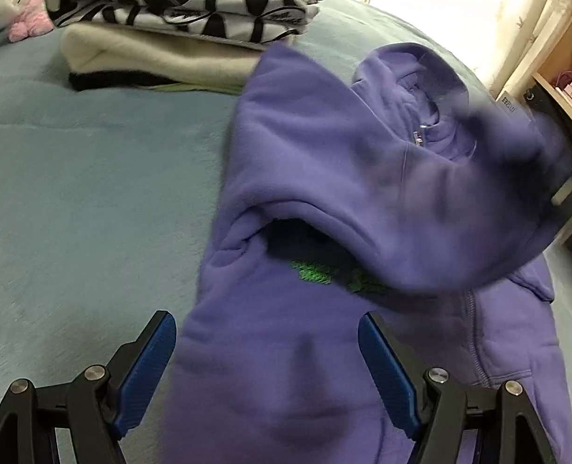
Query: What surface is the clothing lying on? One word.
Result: Bed
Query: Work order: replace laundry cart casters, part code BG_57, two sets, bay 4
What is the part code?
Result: The part code is BG_57.
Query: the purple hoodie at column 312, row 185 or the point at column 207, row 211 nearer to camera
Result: The purple hoodie at column 312, row 185.
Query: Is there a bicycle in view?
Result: No, there is no bicycle in view.
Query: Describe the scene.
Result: A purple zip-up garment is spread out on a grey-green bed, with part of it folded over and blurred by motion. Two dark gripper fingers with blue pads reach in from the bottom edge. Folded fabric, including a black and white patterned piece, sits at the top.
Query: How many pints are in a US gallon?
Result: Eight pints
